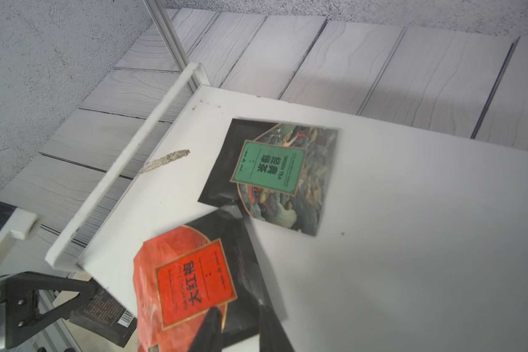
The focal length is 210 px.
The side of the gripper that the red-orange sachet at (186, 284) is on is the left.
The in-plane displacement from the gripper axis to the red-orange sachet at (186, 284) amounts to 1.5 inches to the left and 0.9 inches down.
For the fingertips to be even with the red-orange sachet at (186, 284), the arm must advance 1.3 inches.
